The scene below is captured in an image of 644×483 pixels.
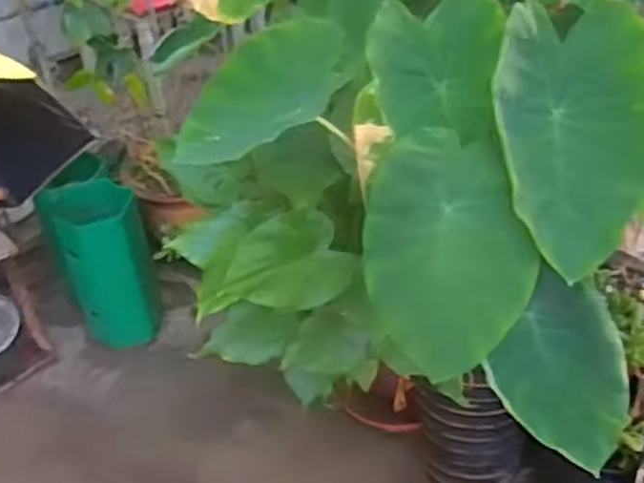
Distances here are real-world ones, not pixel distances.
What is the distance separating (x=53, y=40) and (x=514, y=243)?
1.617m

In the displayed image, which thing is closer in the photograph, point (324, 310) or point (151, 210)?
point (324, 310)

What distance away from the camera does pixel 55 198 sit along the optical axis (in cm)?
173.7

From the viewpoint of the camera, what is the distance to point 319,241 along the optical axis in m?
1.156

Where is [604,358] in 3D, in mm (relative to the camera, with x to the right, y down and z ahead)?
(317, 131, 839)

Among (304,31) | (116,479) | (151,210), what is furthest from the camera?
(151,210)

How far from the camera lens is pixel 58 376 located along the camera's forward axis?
1833mm

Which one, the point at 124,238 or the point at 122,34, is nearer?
the point at 124,238

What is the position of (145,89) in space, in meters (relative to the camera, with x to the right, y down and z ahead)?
(-0.515, -0.445, 2.242)

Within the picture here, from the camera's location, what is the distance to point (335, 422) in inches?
66.96

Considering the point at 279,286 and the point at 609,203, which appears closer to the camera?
the point at 609,203

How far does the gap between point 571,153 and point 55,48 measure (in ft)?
5.231

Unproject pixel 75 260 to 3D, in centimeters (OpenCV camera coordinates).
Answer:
(-56.3, 4.3, 176.2)

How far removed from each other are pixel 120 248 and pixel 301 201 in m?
0.720

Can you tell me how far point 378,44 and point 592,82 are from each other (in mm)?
251

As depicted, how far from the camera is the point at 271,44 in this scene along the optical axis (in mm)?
1051

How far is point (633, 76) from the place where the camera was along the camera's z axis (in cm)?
80.6

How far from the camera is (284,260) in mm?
1149

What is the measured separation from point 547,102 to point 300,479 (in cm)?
114.4

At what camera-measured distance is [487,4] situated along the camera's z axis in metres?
0.914

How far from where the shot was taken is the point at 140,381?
6.008 feet

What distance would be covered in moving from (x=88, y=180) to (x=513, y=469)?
1.126m

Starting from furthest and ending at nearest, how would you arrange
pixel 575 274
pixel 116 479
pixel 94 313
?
pixel 94 313
pixel 116 479
pixel 575 274
